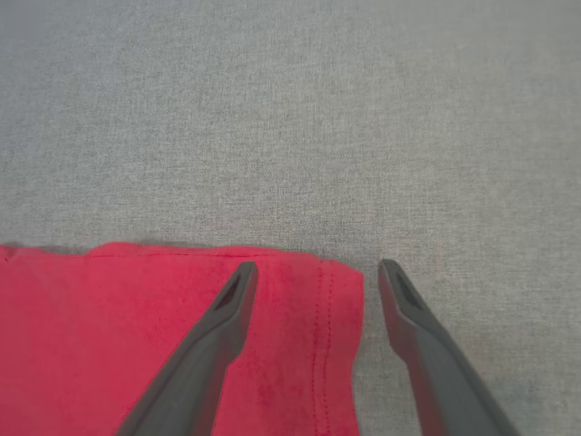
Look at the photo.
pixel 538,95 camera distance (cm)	11.9
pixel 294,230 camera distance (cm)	13.3
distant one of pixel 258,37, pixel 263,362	pixel 258,37
